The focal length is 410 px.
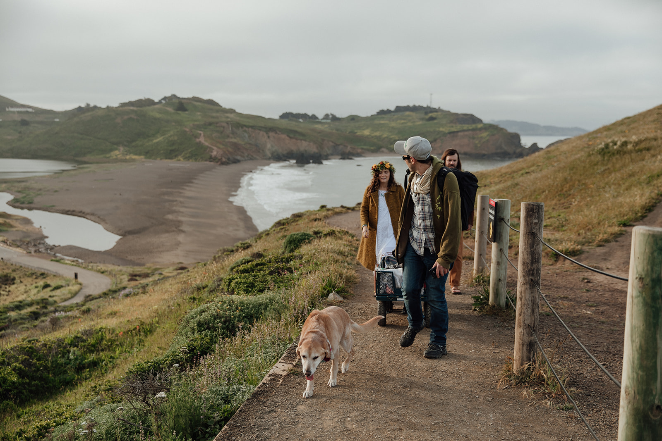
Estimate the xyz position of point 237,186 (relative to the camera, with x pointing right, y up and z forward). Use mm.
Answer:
(-13636, 4997, 59094)

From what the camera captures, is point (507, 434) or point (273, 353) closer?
point (507, 434)

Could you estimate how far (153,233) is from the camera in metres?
35.2

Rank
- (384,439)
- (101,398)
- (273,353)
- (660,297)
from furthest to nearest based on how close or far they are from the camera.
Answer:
(101,398) → (273,353) → (384,439) → (660,297)

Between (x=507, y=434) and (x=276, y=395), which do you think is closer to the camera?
(x=507, y=434)

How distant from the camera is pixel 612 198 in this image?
13391mm

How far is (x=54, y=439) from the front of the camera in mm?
4930

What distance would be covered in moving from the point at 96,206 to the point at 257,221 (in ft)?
65.5

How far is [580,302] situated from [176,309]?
9730 mm

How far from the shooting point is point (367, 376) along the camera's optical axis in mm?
4434

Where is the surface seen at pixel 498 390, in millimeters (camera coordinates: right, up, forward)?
(1682, -1709, 4082)

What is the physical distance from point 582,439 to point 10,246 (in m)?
42.3

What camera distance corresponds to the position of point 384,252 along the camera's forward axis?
6047 mm

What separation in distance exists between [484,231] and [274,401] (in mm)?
5348

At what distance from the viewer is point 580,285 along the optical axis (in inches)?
316

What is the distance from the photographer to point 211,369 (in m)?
4.85

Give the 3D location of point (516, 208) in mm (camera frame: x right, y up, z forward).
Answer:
(7425, 497, 16250)

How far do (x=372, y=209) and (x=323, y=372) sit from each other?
273 cm

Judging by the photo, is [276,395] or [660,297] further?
[276,395]

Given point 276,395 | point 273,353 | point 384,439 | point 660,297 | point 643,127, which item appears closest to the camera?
point 660,297

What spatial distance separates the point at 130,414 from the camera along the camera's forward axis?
4367mm

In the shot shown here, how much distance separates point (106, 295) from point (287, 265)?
56.9ft

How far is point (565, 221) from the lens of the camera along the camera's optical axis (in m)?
13.0
